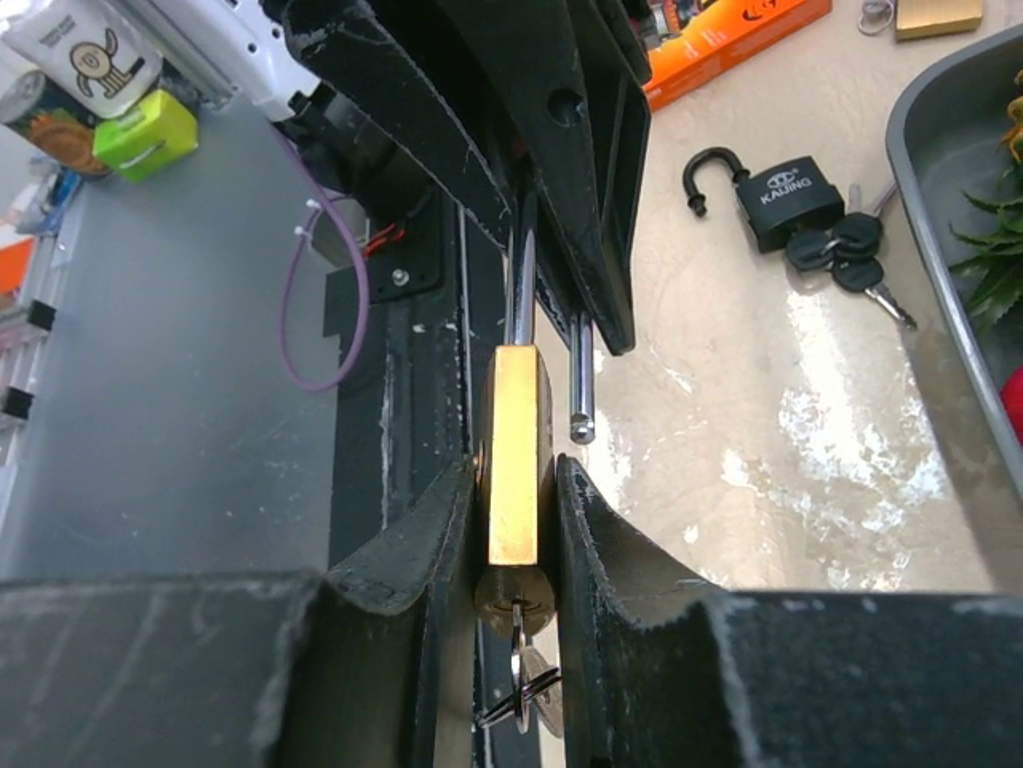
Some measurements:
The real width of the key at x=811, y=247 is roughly 3cm.
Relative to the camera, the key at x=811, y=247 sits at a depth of 40cm.
